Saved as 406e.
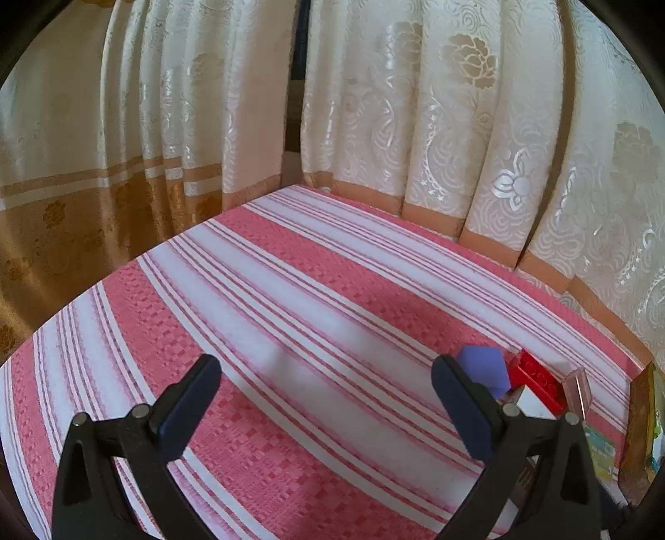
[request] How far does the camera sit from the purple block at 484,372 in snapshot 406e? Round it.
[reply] ~0.15m.
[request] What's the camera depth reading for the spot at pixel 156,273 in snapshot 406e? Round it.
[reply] ~0.23m.
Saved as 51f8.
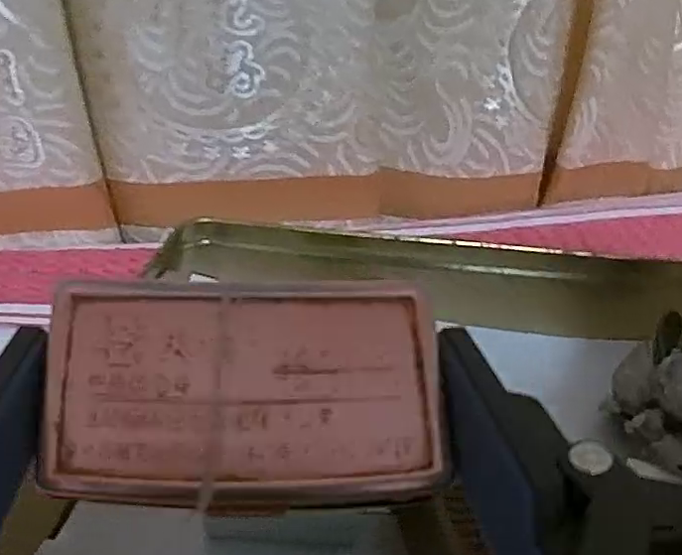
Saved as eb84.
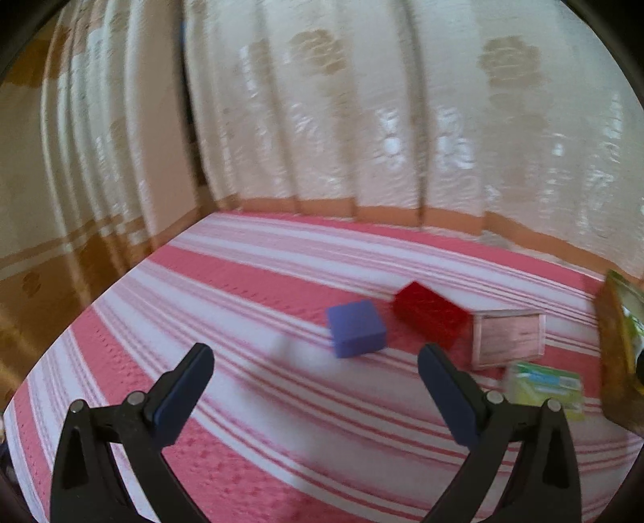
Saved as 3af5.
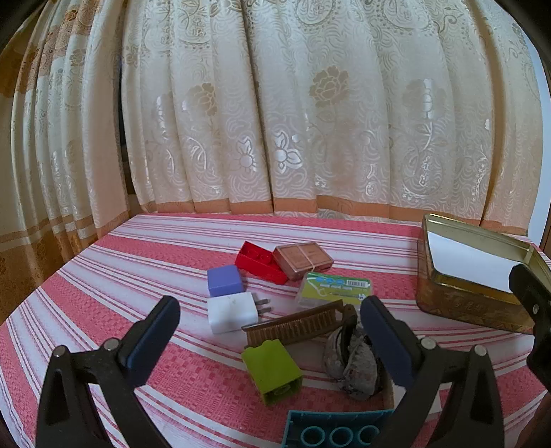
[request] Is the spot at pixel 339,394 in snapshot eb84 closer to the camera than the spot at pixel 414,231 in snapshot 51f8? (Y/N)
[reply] Y.
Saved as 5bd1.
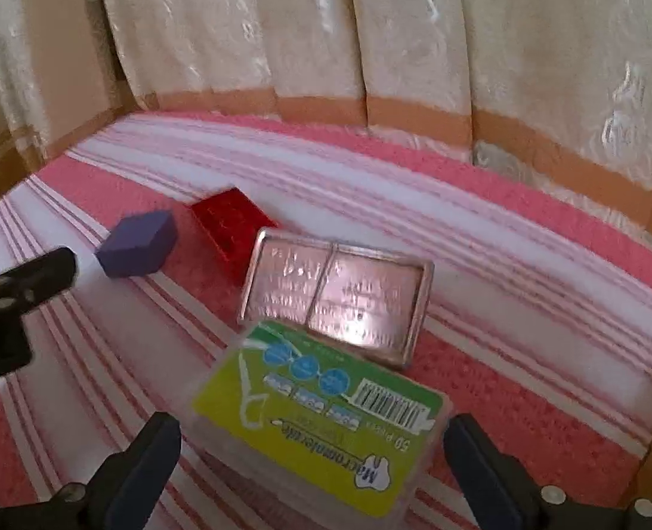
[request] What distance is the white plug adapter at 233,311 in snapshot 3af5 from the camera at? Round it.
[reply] ~0.19m.
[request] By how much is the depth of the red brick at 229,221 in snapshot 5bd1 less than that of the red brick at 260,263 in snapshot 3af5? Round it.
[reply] 0.06m.
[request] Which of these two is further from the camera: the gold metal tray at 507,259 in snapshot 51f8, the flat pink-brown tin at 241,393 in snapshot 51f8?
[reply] The gold metal tray.
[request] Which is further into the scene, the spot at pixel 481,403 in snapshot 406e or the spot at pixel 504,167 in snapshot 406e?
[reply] The spot at pixel 504,167 in snapshot 406e.
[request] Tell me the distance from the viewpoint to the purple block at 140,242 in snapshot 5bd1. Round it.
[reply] ~0.18m.
